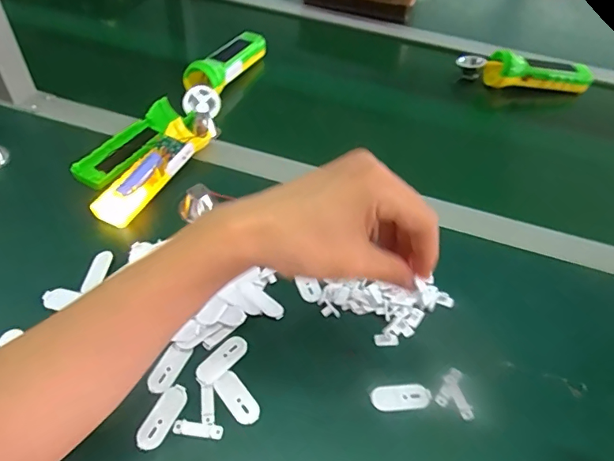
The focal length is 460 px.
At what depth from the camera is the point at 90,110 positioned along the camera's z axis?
0.65 m

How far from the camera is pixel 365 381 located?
385 mm

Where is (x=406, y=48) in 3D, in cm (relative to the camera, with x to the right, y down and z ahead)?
(20.9, -38.1, 95.4)

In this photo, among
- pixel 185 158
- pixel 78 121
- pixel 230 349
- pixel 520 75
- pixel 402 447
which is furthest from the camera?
pixel 520 75

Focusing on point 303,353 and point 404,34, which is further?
point 404,34

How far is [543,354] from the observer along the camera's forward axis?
41.6 centimetres

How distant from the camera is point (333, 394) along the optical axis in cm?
37.8

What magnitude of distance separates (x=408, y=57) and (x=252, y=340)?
2.537ft

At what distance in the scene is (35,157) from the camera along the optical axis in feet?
1.82

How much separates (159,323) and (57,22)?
85.3 cm

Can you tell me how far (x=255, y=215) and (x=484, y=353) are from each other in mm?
276

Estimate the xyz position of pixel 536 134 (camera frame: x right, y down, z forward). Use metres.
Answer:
(0.398, -0.167, 0.789)

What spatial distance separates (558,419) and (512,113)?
55.5cm

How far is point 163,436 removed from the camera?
345 millimetres

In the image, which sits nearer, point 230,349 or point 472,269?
point 230,349

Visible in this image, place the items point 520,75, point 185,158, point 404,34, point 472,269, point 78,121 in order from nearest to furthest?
point 472,269, point 185,158, point 78,121, point 520,75, point 404,34

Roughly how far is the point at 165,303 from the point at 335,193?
0.12m

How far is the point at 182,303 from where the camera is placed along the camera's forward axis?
269mm

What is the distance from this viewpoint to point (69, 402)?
26.7cm

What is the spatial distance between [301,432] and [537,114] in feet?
2.23

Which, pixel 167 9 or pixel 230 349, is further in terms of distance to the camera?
pixel 167 9

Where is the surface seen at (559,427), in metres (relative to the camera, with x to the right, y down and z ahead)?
(0.208, 0.162, 0.375)

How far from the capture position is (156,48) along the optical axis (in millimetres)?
1006
